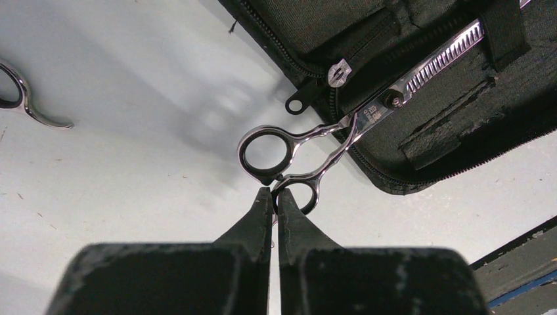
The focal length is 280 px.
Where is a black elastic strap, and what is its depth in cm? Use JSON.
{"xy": [500, 29], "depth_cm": 12.3}
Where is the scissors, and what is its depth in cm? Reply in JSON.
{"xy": [22, 106], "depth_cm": 13.1}
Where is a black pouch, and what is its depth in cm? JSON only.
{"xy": [482, 108], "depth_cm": 14.7}
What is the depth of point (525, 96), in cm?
14.4
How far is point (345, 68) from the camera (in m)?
0.12
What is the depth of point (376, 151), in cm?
15.6
